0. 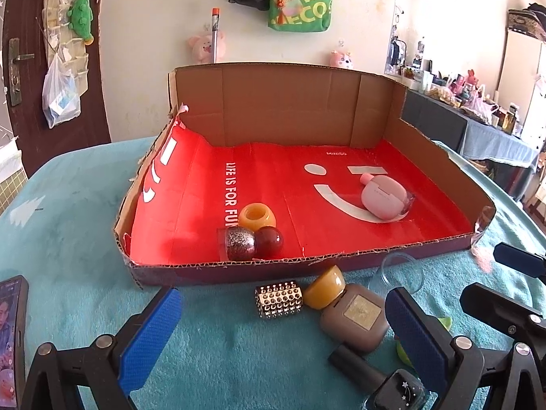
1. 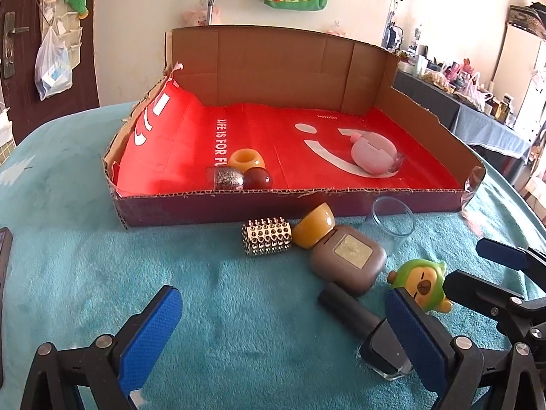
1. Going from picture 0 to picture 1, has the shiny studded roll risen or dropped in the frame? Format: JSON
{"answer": "risen"}
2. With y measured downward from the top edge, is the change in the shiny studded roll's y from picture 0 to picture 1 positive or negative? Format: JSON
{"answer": "negative"}
